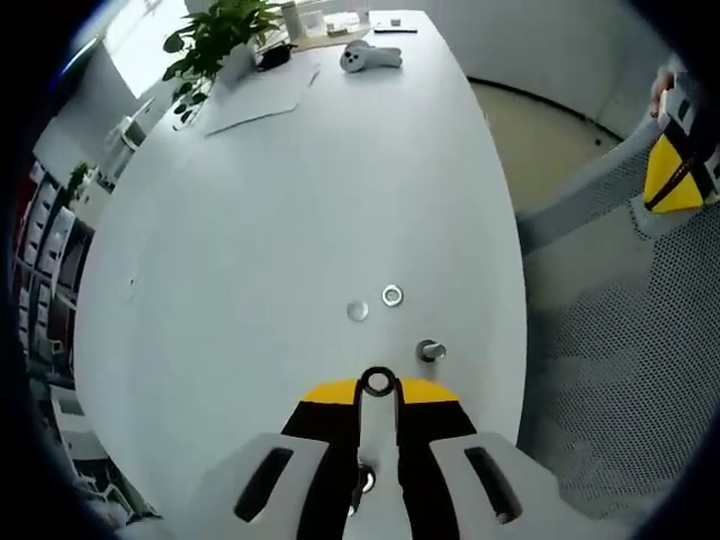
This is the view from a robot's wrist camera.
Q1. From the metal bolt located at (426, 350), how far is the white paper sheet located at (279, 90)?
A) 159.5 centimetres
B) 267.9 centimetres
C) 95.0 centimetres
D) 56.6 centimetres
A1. D

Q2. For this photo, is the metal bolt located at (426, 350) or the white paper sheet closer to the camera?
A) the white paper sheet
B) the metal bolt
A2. B

